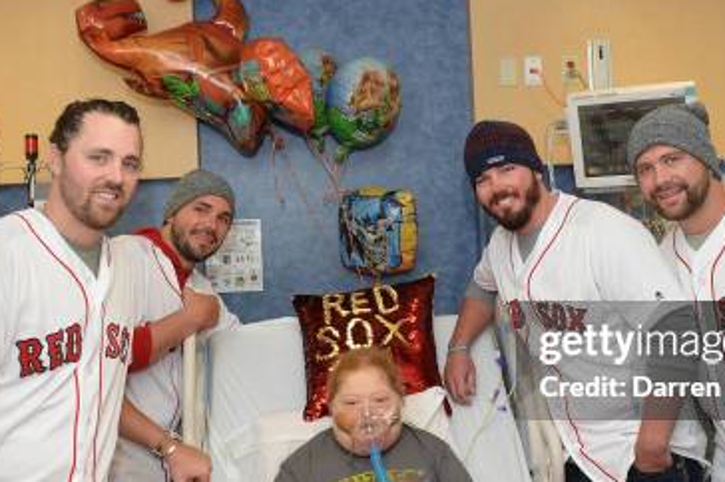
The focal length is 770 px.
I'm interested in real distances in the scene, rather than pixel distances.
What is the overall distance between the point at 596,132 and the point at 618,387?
1167 millimetres

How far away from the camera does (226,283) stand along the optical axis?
3.16 m

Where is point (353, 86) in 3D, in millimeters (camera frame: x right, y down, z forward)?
(-31, -575, 2843)

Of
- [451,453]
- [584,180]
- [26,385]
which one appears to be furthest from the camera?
[584,180]

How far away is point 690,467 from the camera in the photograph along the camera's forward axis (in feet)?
6.42

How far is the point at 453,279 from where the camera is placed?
3.23 m

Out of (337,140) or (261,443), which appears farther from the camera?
(337,140)

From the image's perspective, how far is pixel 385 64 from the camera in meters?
2.91

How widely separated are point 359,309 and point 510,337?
52 centimetres

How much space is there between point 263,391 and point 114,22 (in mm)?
1498

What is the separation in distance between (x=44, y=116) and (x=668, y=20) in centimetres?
262

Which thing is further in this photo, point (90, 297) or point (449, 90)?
point (449, 90)

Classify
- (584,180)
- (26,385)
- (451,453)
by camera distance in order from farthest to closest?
(584,180), (451,453), (26,385)

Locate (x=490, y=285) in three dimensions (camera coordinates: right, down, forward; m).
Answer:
(0.42, 0.15, 2.50)

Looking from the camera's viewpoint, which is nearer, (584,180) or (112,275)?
(112,275)

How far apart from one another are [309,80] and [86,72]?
939 millimetres

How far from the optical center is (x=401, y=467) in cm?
201

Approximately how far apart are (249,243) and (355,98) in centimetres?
77

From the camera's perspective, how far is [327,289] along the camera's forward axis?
3.20 m

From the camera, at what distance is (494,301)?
2.58 metres

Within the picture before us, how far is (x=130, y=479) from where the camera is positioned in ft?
7.06

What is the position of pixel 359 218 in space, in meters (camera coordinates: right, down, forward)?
(-0.01, -0.09, 2.89)

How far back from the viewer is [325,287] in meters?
3.20
